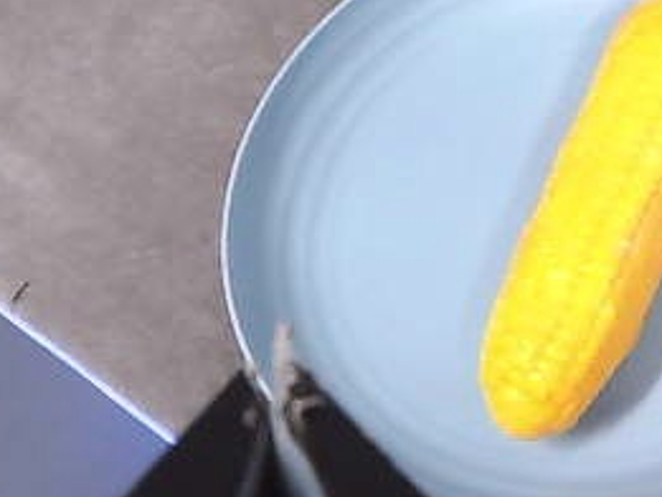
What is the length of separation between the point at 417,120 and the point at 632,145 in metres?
0.087

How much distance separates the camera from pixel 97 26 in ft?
1.466

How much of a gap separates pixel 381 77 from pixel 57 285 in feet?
0.434

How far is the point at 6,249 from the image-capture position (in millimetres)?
408

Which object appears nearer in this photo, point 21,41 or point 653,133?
point 653,133

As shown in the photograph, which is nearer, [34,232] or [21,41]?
[34,232]

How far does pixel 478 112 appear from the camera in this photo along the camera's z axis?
0.358 metres

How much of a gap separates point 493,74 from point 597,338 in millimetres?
111

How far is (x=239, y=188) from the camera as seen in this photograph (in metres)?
0.355

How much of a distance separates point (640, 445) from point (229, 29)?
215mm

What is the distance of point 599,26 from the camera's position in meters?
0.356

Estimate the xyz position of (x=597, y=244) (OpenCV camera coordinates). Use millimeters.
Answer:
(66, -1, 287)

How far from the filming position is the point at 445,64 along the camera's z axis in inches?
14.59

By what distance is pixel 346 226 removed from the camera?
355mm

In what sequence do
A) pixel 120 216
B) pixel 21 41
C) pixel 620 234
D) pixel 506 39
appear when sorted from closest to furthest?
pixel 620 234, pixel 506 39, pixel 120 216, pixel 21 41

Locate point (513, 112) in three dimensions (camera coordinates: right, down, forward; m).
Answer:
(0.056, -0.042, 0.354)

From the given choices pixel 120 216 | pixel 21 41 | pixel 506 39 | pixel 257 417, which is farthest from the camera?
pixel 21 41

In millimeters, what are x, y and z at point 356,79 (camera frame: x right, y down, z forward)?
(8, -55, 373)

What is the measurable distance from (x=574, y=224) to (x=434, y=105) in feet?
0.293

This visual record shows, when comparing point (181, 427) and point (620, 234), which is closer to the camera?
point (620, 234)

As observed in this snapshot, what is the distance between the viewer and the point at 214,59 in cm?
41.6

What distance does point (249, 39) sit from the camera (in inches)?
16.34

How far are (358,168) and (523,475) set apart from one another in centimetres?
11.3
